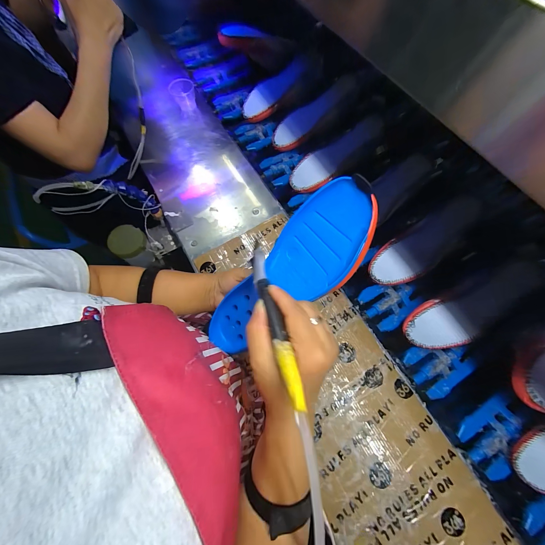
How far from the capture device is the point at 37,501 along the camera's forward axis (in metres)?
0.12

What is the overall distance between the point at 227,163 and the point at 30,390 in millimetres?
566

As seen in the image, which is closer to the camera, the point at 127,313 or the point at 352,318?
the point at 127,313

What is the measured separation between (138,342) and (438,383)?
0.52m

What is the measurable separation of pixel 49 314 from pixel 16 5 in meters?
0.93

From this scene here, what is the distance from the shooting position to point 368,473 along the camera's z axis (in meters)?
0.37

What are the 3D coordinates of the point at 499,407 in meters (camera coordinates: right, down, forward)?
(0.413, 0.247, 0.434)

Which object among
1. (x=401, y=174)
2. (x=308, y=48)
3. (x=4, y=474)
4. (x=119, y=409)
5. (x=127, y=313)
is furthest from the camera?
(x=308, y=48)

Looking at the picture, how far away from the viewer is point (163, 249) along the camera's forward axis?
1.887ft

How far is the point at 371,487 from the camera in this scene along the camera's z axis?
366 millimetres

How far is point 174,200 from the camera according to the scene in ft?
1.80

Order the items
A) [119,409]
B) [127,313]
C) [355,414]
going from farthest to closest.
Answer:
[355,414]
[127,313]
[119,409]

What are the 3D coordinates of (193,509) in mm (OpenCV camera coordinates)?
(-51, 155, 156)

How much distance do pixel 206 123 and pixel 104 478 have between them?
2.398 feet

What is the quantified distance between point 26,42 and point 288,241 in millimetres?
695

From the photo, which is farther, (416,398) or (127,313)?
(416,398)

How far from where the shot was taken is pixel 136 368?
0.19 metres

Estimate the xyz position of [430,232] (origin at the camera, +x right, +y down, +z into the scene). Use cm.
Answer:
(31.9, -8.1, 48.0)

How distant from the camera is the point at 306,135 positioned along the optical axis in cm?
60.4

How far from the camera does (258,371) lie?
197 millimetres

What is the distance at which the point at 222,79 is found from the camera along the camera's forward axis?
0.74 metres

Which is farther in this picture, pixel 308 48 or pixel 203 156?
pixel 308 48

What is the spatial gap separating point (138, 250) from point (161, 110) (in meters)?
0.43
